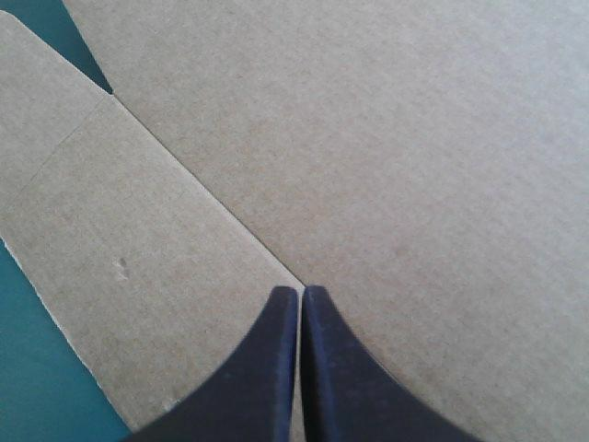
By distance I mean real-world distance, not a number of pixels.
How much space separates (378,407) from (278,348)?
0.024 m

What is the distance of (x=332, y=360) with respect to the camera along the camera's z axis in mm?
83

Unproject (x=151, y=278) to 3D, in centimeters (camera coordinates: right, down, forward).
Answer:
(-7.0, 3.9, 22.6)

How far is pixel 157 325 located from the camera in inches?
8.54

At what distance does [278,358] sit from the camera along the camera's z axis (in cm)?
8.4

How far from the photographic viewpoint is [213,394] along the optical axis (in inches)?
2.80

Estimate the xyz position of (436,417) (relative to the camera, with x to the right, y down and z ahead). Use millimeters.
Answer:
(21, 32, 66)

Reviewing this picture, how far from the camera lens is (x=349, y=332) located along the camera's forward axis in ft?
0.311

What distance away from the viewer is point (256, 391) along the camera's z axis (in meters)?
0.072

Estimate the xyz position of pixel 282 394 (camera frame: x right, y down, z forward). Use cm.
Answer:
(-0.2, 3.1, 7.3)

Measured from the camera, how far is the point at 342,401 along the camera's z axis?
7.0cm

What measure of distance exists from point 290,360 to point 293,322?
0.46 inches

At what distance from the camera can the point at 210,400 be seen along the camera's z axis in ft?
0.228

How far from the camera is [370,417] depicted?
0.065m
